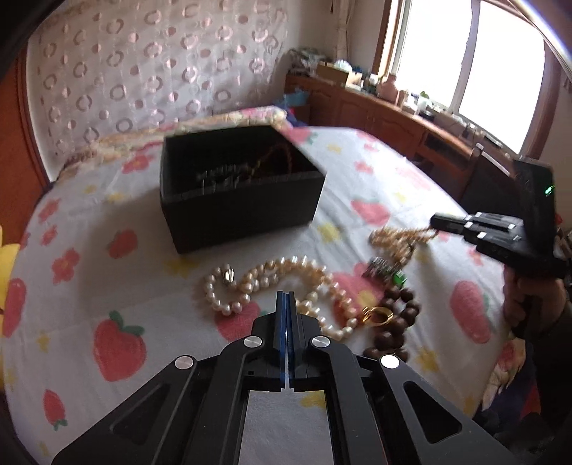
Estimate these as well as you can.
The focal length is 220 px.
Prompt: Determine whether pixel (x=303, y=132) is positioned at a distance of less than 70 centimetres from the camera.
Response: yep

Prompt: i need the depth for pixel (x=319, y=75)
Response: 146.2 centimetres

Prompt: Pixel (x=396, y=121) is how far from the camera?
Response: 111.0 centimetres

Prompt: Distance of pixel (x=358, y=346) from the lens?
Response: 13.6 centimetres

